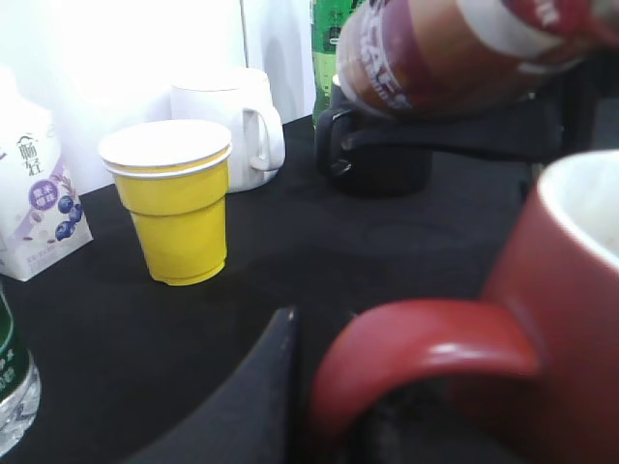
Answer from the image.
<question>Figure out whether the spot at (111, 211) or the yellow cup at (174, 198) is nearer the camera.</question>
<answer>yellow cup at (174, 198)</answer>
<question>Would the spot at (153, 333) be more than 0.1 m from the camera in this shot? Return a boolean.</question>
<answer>true</answer>
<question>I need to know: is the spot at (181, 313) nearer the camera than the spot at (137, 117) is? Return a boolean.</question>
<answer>true</answer>
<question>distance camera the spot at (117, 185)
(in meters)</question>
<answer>0.257</answer>
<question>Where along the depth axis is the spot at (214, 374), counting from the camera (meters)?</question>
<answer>0.221</answer>
